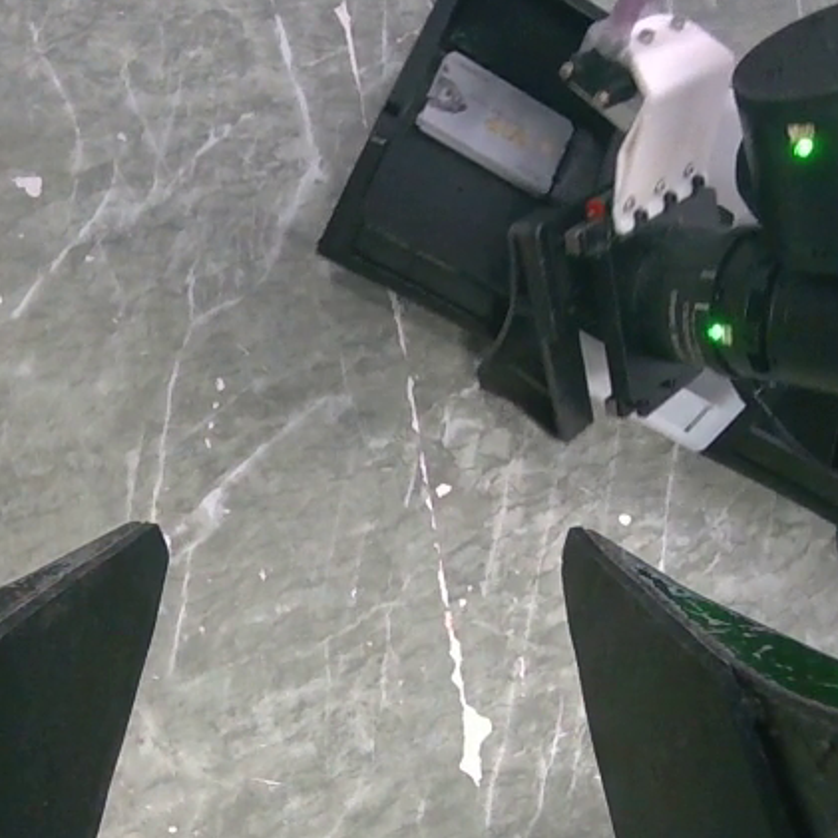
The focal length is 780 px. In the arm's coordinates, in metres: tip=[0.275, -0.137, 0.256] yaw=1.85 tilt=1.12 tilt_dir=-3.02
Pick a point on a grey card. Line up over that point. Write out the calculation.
Grey card: pixel (496, 120)
Spot straight below the gripper: (242, 593)
Offset right in the image: about 0.126 m
Offset up in the image: about 0.267 m
Image right, in the arm's axes = (cos(yaw), sin(yaw)) = (cos(1.85), sin(1.85)) = (-0.276, 0.961)
Image up, in the arm's axes = (-sin(yaw), cos(yaw)) = (-0.961, -0.276)
Move = offset right * image right + offset up * image up = 0.126 * (-0.276, 0.961) + 0.267 * (-0.961, -0.276) = (-0.291, 0.047) m
Target = tip + move = (0.275, -0.137) + (-0.291, 0.047) = (-0.016, -0.090) m
Length of the move = sqrt((-0.291)^2 + 0.047^2) = 0.295 m
Lined up before the move (within 0.02 m)? 0.295 >= 0.02, so no
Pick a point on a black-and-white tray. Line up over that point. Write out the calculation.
Black-and-white tray: pixel (415, 215)
Spot straight below the gripper: (242, 593)
Offset right in the image: about 0.080 m
Offset up in the image: about 0.203 m
Image right, in the arm's axes = (cos(yaw), sin(yaw)) = (cos(1.85), sin(1.85)) = (-0.276, 0.961)
Image up, in the arm's axes = (-sin(yaw), cos(yaw)) = (-0.961, -0.276)
Move = offset right * image right + offset up * image up = 0.080 * (-0.276, 0.961) + 0.203 * (-0.961, -0.276) = (-0.217, 0.021) m
Target = tip + move = (0.275, -0.137) + (-0.217, 0.021) = (0.058, -0.116) m
Length of the move = sqrt((-0.217)^2 + 0.021^2) = 0.218 m
Lined up before the move (within 0.02 m)? 0.218 >= 0.02, so no
